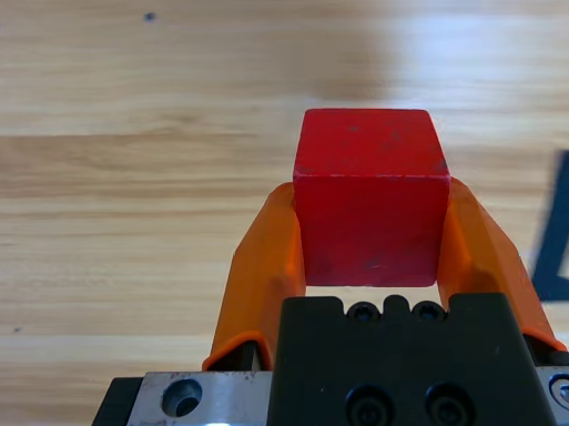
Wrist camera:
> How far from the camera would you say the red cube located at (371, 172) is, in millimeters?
approx. 111 mm
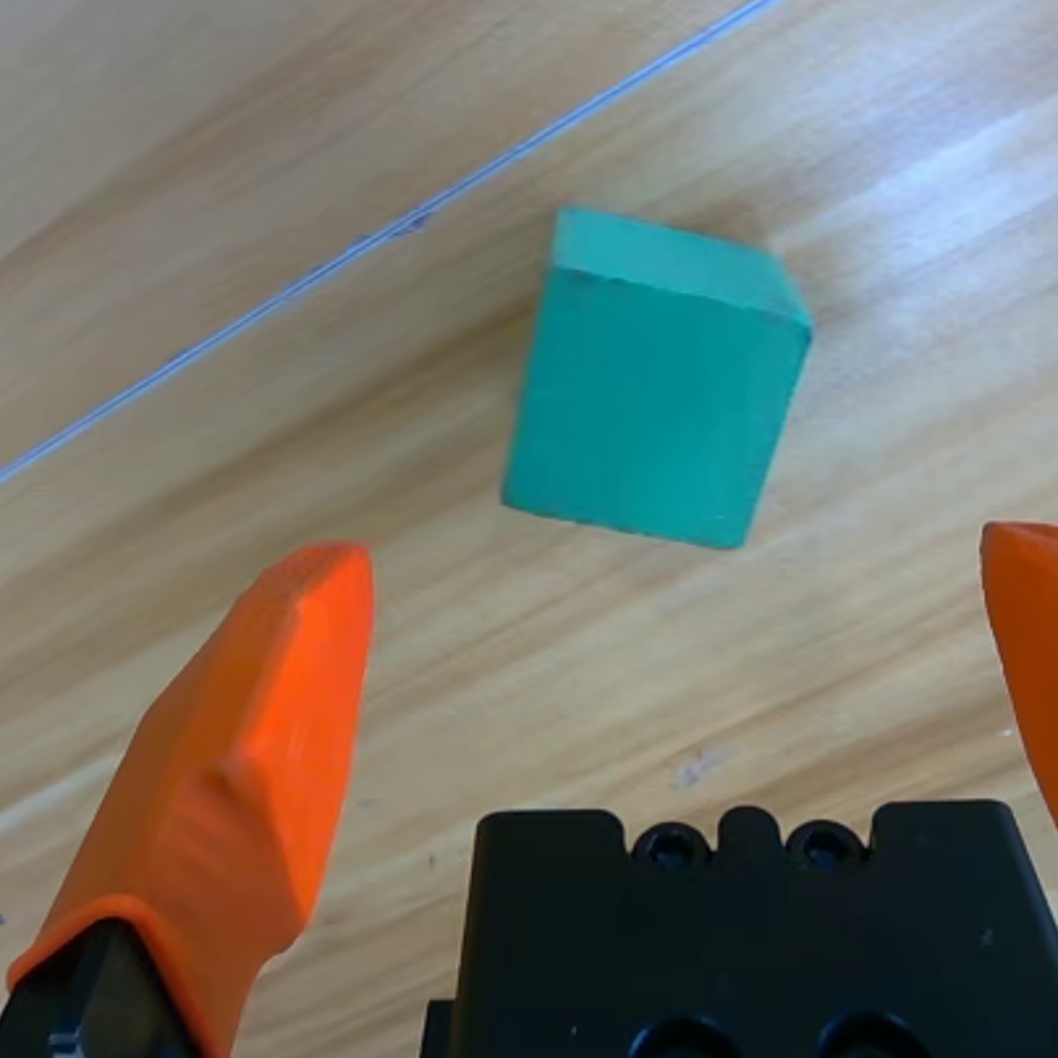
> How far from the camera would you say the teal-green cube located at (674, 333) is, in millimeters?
approx. 150 mm
